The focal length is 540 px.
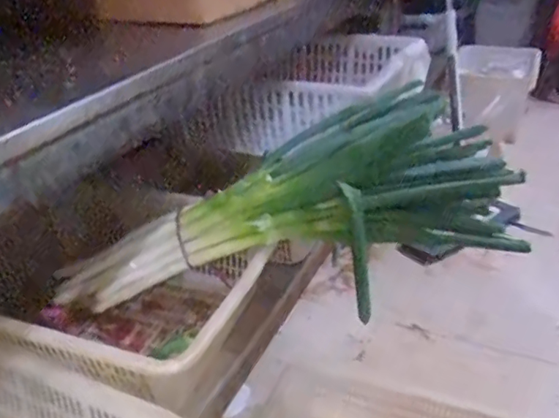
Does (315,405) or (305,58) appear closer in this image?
(315,405)

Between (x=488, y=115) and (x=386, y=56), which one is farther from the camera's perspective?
(x=488, y=115)

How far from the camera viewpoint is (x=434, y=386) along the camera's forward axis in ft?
4.025

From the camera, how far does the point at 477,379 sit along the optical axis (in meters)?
1.208

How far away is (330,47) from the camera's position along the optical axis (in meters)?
1.391

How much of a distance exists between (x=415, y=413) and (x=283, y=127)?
613 mm

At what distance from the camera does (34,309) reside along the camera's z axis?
93.4 cm

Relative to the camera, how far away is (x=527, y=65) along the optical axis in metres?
2.576

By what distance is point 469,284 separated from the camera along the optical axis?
59.78 inches

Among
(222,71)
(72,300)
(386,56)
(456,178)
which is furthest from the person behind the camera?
(386,56)

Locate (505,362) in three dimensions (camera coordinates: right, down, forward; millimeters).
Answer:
(505, 345, 1208)

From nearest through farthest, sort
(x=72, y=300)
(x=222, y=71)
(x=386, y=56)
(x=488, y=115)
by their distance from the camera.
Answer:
(x=72, y=300) → (x=222, y=71) → (x=386, y=56) → (x=488, y=115)

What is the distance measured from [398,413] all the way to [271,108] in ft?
2.088

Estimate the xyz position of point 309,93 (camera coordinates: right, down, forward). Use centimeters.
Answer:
(6.0, -22.7, 106.6)

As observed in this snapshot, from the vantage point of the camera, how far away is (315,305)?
137.8 cm

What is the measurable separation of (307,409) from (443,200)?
1.613 ft

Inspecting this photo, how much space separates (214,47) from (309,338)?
2.294 feet

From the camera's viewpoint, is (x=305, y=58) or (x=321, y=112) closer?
(x=321, y=112)

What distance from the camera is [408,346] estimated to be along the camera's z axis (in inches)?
49.53

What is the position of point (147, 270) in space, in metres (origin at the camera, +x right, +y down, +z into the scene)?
(-0.224, 0.104, 0.915)

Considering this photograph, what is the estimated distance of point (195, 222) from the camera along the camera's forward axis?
904 mm

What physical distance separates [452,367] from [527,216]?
707mm

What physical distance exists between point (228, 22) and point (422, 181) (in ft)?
1.600
